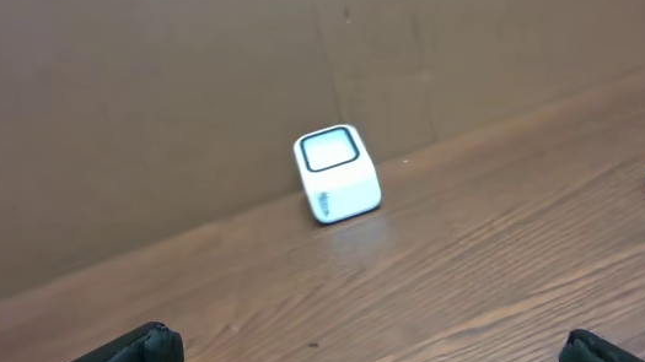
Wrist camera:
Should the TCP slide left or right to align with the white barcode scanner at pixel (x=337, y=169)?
left
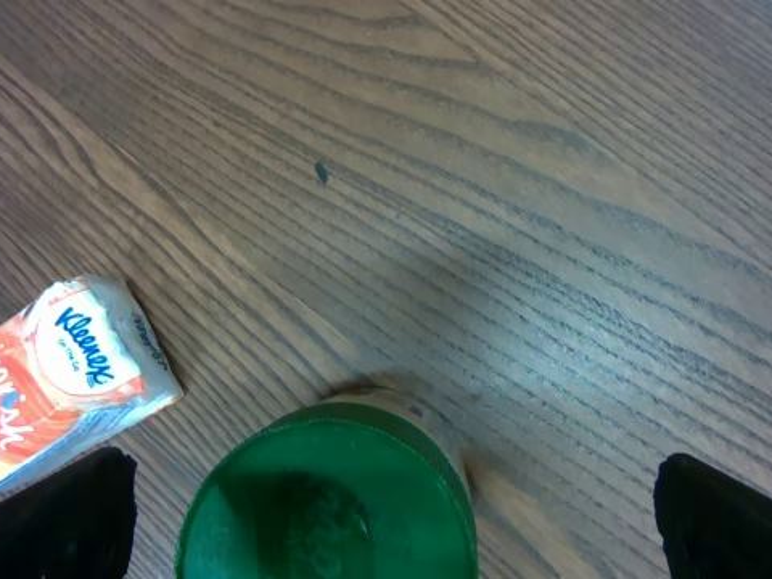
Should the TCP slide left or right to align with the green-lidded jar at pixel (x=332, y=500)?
left
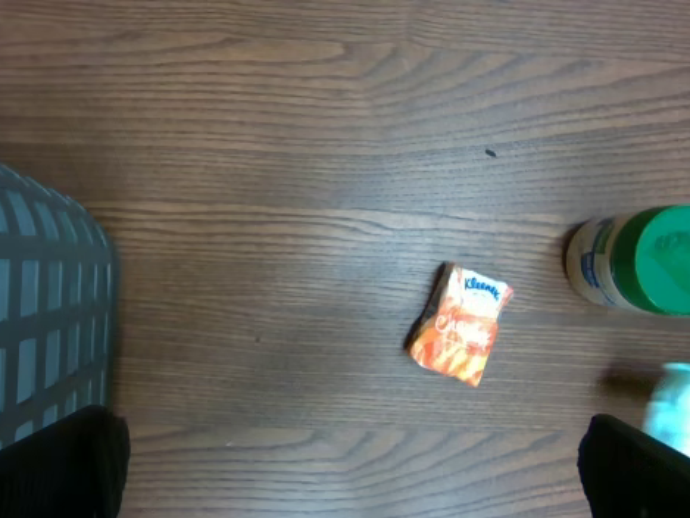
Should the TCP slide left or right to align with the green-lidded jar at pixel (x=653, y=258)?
right
